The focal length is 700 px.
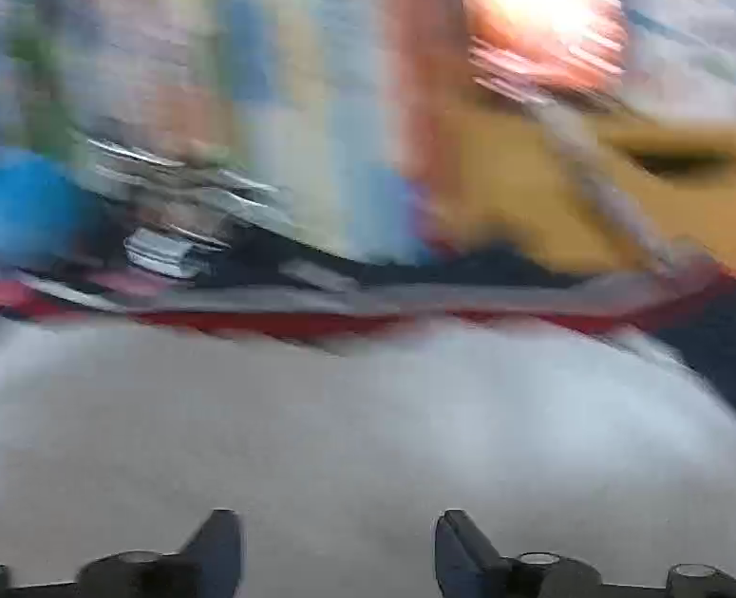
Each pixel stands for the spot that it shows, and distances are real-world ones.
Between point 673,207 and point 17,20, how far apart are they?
40.9 centimetres

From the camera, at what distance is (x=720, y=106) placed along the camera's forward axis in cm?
32.6

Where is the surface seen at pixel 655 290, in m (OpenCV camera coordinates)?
(0.108, -0.004, 0.255)

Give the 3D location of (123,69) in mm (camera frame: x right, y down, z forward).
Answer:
(-154, -149, 424)

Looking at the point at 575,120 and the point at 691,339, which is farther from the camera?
the point at 575,120

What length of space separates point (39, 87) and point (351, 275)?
0.864 feet

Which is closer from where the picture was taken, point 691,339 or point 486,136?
point 691,339

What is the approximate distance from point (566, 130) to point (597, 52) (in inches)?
2.79

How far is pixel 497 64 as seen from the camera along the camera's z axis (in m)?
0.38

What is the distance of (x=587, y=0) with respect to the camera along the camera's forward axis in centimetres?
36.0

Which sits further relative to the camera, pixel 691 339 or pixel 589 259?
pixel 589 259

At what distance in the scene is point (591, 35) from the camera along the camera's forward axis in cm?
36.6

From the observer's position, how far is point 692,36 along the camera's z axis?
320 mm

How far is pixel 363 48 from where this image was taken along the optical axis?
1.297 ft

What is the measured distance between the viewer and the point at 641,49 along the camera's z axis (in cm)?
33.3

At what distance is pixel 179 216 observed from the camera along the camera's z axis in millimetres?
433

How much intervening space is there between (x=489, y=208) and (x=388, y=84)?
9.4 centimetres

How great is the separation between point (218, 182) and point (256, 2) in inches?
4.55

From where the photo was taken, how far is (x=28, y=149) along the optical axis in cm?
39.6

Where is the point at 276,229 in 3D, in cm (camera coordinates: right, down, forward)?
(-5.4, -4.2, 42.6)

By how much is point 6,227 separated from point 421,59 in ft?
0.85
